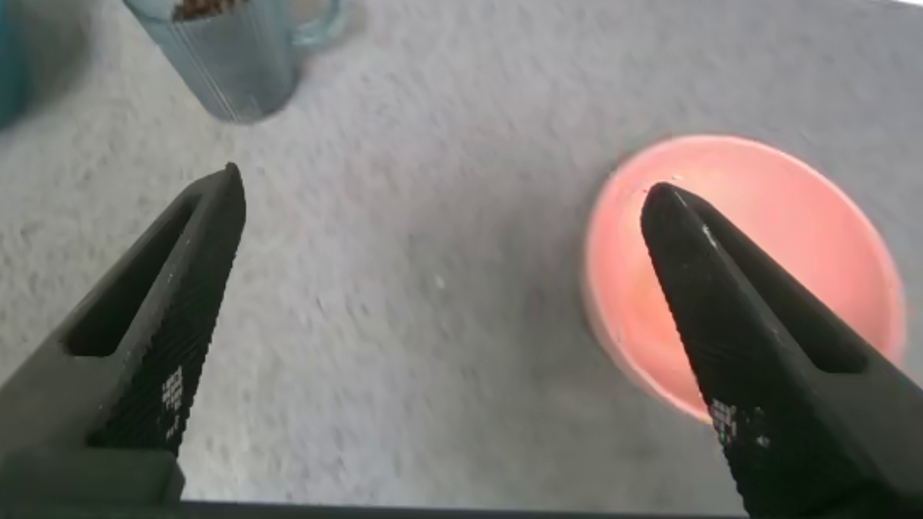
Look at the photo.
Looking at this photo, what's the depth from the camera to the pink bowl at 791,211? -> 29.7 cm
